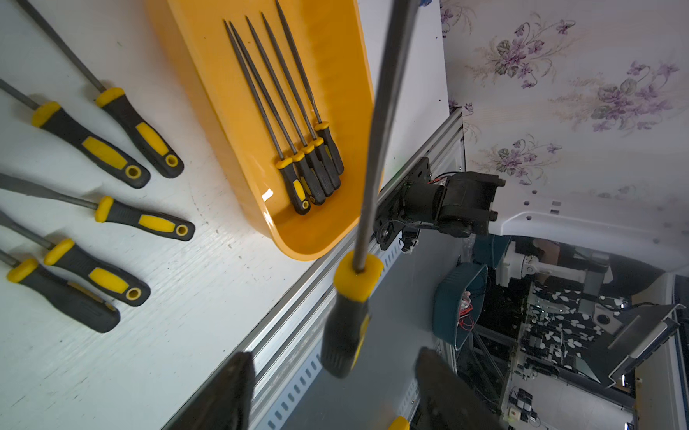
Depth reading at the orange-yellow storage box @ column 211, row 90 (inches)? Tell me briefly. Its depth is about 6.1 inches.
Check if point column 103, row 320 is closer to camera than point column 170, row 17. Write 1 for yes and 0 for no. 0
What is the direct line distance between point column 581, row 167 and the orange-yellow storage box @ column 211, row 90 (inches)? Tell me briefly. Approximately 28.5 inches.
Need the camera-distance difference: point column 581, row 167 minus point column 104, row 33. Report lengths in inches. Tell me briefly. It's 16.3 inches deeper.
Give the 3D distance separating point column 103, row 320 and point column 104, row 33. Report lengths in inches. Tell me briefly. ~6.8 inches
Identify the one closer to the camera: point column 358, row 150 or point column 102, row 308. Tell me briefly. Going with point column 102, row 308.
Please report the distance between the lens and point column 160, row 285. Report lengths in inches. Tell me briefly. Roughly 8.1 inches.
